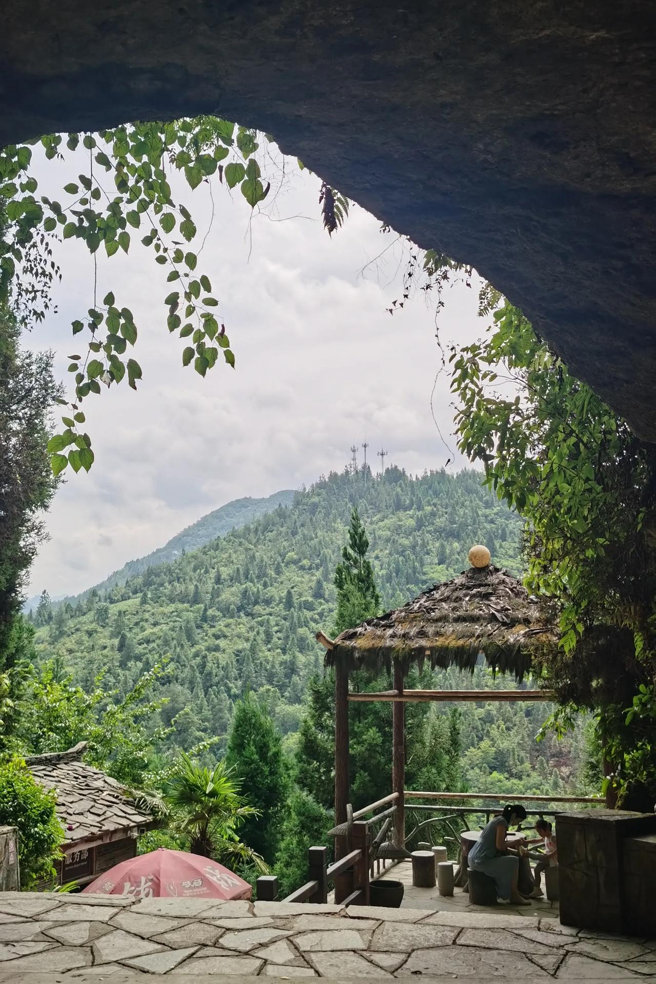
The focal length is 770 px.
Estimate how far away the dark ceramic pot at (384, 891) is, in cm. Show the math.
Edge pixels: (369, 892), (404, 892)
Actual span ≈ 28.5 cm
Apparent span = 404 - 369 = 35 px
Depth = focal length * actual span / apparent span = 770 * 28.5 / 35 = 627.0 cm
